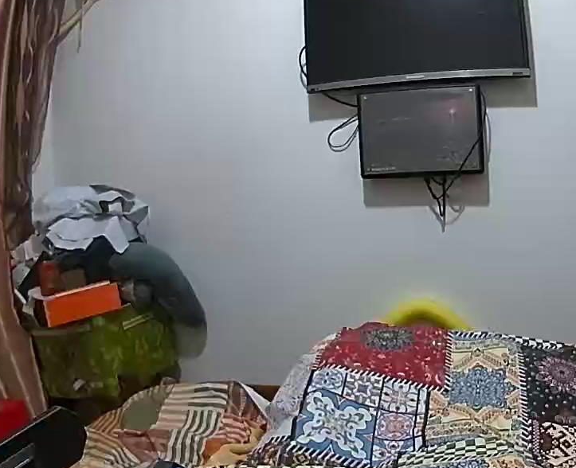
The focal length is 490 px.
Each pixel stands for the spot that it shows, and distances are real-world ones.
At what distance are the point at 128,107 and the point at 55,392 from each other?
1193mm

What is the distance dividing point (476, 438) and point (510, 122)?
1.12 metres

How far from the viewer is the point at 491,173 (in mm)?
1478

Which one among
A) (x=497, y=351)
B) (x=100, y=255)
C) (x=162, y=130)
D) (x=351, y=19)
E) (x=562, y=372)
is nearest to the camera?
(x=562, y=372)

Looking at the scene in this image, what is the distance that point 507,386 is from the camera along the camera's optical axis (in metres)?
0.76

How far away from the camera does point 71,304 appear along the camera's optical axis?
1575 mm

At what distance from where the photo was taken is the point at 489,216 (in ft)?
4.90

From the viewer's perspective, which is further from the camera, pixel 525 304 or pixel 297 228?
pixel 297 228

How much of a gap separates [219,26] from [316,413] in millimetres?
1581

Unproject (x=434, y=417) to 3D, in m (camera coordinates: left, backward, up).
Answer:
(-0.236, -0.739, -0.298)

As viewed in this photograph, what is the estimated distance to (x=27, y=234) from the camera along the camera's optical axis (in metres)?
2.06

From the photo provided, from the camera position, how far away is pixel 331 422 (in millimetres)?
734

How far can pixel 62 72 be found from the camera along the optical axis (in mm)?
2195

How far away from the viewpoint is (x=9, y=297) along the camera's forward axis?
1737mm

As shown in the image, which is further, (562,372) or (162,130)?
(162,130)

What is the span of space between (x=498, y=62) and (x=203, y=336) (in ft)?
4.89

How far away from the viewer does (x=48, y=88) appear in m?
2.17

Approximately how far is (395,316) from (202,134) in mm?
1005

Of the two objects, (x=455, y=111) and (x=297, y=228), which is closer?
(x=455, y=111)

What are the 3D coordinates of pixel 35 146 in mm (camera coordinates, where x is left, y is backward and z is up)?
(1229, -2141, 469)

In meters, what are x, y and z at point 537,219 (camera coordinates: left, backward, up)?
(-0.782, -1.429, 0.070)

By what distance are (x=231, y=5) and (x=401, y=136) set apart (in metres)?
0.89

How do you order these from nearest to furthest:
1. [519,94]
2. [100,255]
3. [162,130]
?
[519,94] < [100,255] < [162,130]
